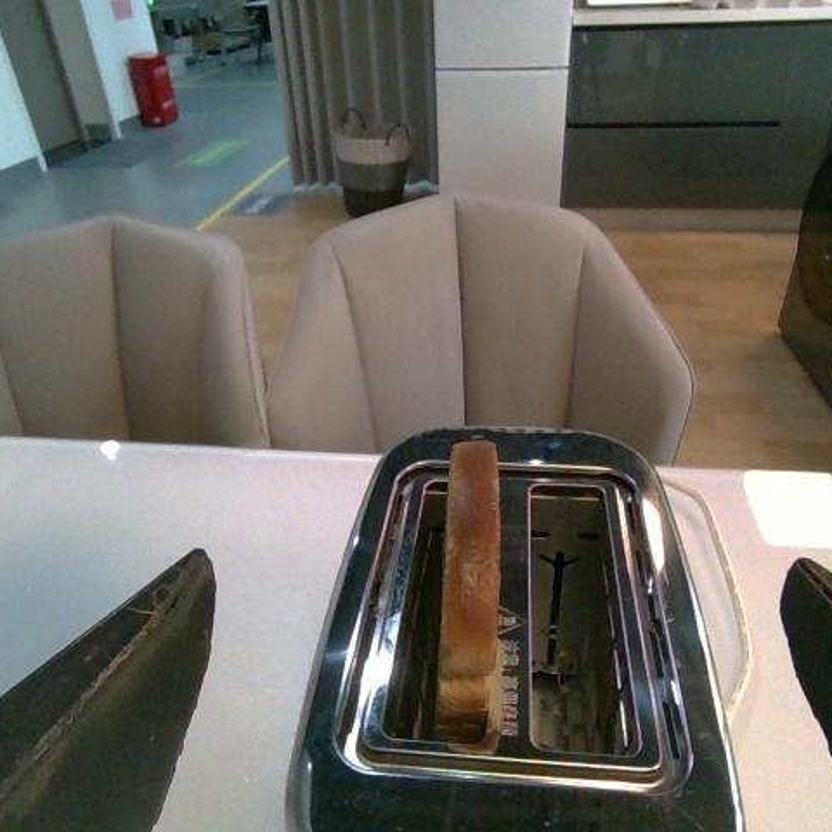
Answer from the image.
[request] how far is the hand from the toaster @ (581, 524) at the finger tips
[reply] The gap is 27.5 centimeters.
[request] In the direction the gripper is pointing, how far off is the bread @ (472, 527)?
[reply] 12.7 centimeters ahead.
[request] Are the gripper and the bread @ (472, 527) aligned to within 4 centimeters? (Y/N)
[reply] N
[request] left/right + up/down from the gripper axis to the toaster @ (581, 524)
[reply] It's 6.6 centimeters right and 15.9 centimeters down.
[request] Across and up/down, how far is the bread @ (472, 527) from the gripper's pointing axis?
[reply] Move the gripper 0.4 centimeters right and 9.2 centimeters down.
